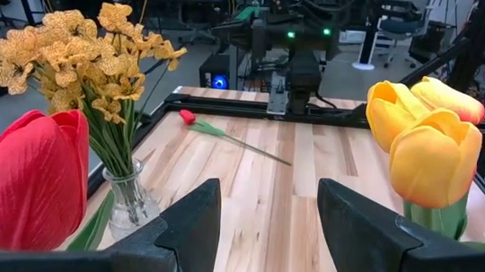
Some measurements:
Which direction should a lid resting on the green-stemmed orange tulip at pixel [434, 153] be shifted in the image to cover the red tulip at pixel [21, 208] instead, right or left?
left
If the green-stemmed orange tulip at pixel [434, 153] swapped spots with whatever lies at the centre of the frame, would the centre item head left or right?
right
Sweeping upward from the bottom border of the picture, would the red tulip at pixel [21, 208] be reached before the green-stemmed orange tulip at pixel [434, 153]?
yes
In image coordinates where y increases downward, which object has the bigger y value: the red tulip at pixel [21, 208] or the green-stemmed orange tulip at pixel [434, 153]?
the red tulip
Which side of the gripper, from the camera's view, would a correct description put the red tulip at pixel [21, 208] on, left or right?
left
